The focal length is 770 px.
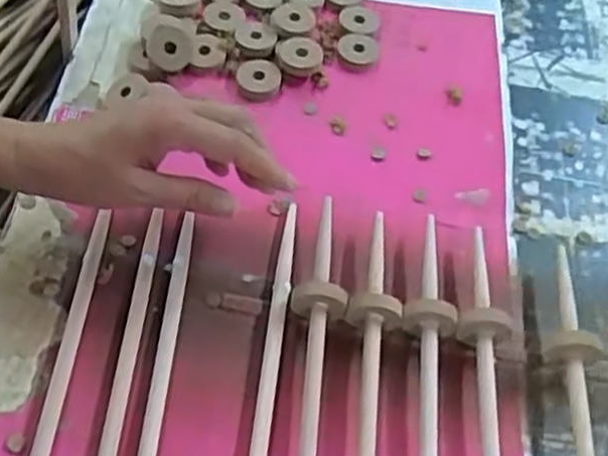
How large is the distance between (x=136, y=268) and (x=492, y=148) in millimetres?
289

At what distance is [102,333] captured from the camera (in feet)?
1.56

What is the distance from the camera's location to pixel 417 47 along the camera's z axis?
0.66 m

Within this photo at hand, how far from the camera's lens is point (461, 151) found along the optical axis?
23.23 inches

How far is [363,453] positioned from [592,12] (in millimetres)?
468

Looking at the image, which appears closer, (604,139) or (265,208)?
(265,208)

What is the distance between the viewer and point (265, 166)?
468 millimetres

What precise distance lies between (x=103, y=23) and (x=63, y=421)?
356 mm

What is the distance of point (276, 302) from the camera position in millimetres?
496

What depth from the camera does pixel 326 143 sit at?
593 millimetres

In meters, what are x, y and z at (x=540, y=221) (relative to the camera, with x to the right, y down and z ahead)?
(0.173, -0.004, 0.570)

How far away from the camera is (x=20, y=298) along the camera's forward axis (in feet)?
1.59

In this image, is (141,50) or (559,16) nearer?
(141,50)

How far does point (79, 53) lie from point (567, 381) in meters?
0.45

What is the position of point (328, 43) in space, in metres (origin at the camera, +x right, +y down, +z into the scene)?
(0.020, -0.154, 0.641)

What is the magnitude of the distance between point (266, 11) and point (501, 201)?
25.5cm

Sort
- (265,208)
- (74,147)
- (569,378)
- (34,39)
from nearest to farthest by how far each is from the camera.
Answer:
(74,147) → (569,378) → (265,208) → (34,39)

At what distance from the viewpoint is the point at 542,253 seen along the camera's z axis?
0.55 m

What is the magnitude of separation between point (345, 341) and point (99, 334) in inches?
6.17

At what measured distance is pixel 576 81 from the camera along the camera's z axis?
65.7 cm

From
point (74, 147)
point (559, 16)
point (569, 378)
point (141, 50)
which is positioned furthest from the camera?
point (559, 16)

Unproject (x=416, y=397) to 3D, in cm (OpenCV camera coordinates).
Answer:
(7.0, 10.6, 48.4)

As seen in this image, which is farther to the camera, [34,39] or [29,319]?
[34,39]
